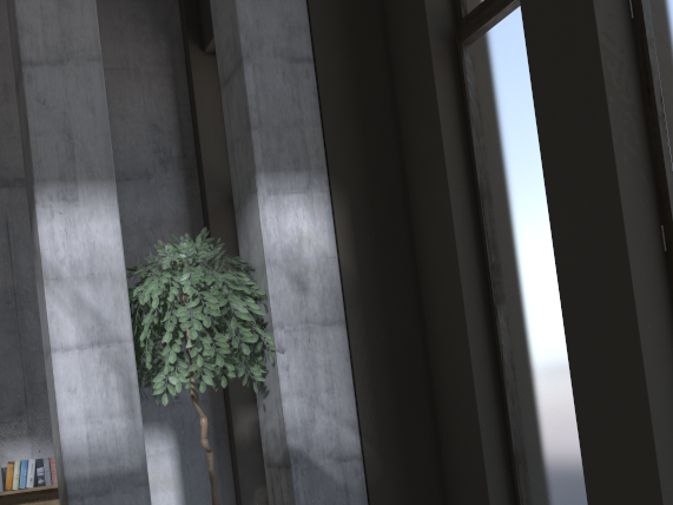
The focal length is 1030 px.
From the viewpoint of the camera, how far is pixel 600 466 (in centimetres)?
420

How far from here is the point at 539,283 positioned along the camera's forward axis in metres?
4.94

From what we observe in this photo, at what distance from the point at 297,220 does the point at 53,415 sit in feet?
5.37

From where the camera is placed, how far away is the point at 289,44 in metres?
5.71

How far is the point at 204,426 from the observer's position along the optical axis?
550 centimetres

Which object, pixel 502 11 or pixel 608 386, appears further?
pixel 502 11

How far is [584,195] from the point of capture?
422cm

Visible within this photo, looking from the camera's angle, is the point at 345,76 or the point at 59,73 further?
the point at 345,76

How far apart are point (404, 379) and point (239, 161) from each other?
151 centimetres

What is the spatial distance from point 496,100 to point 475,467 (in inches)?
72.3

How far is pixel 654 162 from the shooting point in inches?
160

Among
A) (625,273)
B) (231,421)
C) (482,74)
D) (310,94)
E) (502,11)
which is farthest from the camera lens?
(231,421)

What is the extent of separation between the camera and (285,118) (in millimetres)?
5625

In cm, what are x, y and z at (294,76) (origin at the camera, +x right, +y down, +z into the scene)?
(-23, -94, 568)

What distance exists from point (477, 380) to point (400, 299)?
0.72 m

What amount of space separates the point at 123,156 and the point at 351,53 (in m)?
3.51

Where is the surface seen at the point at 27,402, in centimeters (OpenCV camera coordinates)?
(-248, 121, 815)

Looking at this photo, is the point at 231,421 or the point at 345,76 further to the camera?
the point at 231,421

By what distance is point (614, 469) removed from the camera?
13.5 feet

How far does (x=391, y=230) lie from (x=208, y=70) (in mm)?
3821

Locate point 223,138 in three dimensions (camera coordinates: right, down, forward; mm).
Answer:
(-969, -963, 8912)

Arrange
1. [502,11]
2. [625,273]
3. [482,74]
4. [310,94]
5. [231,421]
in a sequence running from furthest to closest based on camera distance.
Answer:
[231,421] → [310,94] → [482,74] → [502,11] → [625,273]

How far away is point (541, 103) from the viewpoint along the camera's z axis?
176 inches
